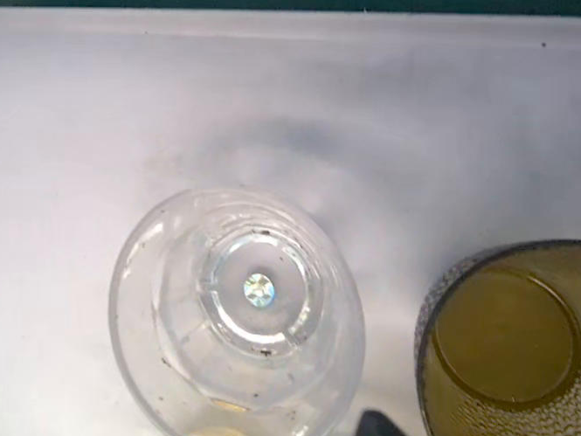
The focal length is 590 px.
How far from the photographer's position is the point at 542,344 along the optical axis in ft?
0.941

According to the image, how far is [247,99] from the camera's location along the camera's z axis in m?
0.299

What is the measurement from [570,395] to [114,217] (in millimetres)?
198

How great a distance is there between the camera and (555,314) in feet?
0.941

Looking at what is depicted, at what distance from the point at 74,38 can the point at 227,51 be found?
87mm

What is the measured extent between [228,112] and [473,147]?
10.6 cm

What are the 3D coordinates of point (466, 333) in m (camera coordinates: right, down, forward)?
(0.066, 0.042, 0.287)

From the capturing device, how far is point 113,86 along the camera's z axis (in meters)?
0.303

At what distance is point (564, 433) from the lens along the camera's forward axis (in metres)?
0.259

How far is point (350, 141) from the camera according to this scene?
29.6 cm

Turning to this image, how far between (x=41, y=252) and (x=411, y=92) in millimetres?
199

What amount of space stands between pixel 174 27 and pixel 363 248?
0.446 feet

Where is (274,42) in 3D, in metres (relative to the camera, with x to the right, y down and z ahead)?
(-0.008, -0.081, 0.298)

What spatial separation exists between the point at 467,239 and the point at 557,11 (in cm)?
9.8

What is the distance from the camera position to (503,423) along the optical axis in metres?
0.269

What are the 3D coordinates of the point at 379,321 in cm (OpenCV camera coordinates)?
(3.4, 4.1, 29.4)

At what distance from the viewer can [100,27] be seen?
0.303 metres

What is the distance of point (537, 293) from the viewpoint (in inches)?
11.28
